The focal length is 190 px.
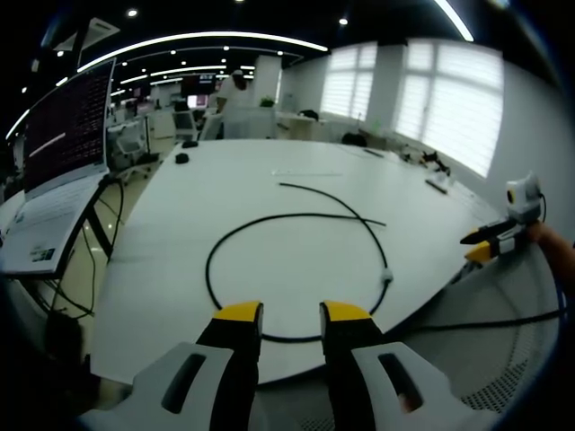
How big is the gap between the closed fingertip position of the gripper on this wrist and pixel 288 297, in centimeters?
16.9

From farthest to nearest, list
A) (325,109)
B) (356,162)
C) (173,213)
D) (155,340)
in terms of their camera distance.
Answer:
(325,109)
(356,162)
(173,213)
(155,340)

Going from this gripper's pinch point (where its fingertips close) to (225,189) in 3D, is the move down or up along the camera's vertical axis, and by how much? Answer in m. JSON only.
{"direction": "up", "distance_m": 0.136}

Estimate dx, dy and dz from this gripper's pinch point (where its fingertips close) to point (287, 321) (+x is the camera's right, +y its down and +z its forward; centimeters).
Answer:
(-0.9, 8.7, 12.1)

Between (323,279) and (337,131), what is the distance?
174.4 cm

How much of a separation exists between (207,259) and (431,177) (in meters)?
1.49

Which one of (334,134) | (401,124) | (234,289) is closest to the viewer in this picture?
(234,289)

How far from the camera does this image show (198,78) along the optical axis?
2323 mm

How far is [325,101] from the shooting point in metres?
3.72

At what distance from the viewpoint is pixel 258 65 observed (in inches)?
163.81

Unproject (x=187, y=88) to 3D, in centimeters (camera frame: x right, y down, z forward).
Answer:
(-177.2, -220.1, 235.2)

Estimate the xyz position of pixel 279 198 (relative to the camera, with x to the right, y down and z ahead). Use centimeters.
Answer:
(-3.0, -4.9, 52.0)

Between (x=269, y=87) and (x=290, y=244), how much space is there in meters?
5.80

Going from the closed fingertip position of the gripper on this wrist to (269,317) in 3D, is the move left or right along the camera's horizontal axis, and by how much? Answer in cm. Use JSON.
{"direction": "left", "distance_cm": 3.4}

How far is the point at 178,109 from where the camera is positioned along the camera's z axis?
2.00 metres

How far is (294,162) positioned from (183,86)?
10.154ft

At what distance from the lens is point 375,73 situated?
92.20 inches

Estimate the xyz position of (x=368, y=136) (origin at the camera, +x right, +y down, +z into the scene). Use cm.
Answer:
(124.6, -128.7, 266.0)

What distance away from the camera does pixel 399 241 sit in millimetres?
423

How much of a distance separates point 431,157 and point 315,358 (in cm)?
196.3

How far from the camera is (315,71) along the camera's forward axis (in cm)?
376.1

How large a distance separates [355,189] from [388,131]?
2553mm

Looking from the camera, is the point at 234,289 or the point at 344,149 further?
the point at 344,149

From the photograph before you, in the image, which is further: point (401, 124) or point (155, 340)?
point (401, 124)

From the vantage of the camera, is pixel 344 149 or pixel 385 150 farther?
pixel 385 150

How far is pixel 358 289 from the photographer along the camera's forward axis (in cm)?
29.5

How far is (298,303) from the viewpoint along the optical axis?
263 millimetres
